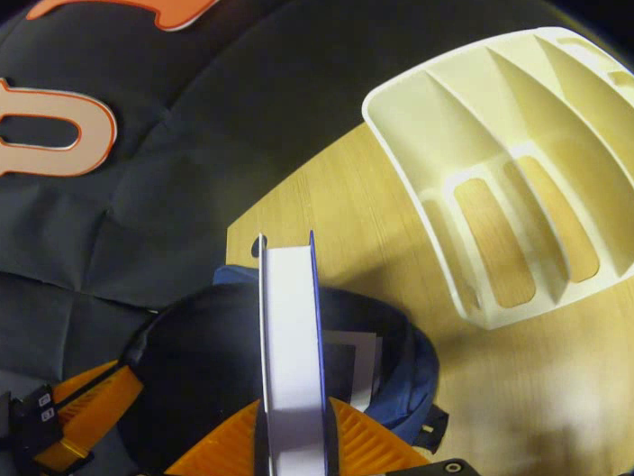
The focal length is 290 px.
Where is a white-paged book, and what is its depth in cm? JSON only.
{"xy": [287, 264], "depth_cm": 15.6}
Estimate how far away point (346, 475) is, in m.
0.073
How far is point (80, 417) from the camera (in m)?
0.125
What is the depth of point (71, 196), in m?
0.489
